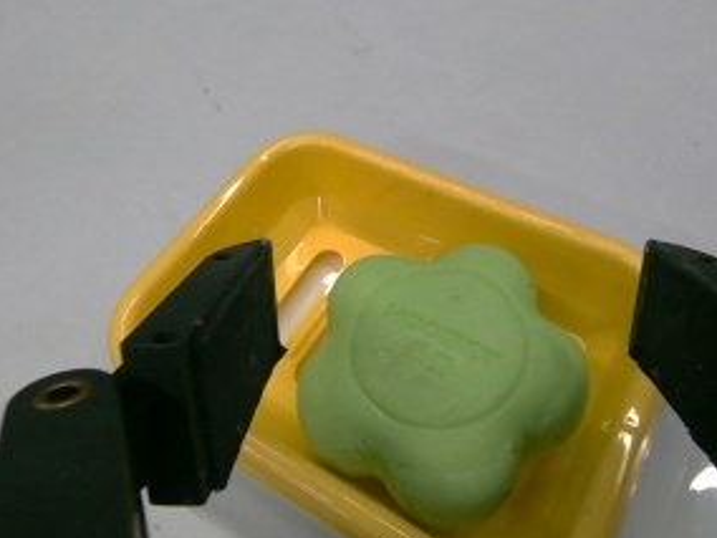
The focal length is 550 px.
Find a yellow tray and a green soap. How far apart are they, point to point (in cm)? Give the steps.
Yellow tray: at (339, 200), depth: about 18.0 cm
Green soap: at (443, 382), depth: about 11.3 cm
Gap in the image plane: about 5.3 cm
Depth gap = 18.0 - 11.3 = 6.7 cm
Distance = sqrt(gap in the image plane^2 + depth gap^2) = sqrt(5.3^2 + 6.7^2) = 8.5 cm
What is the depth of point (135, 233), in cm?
20.1
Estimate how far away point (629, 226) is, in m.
0.188
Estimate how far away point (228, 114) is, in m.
0.234
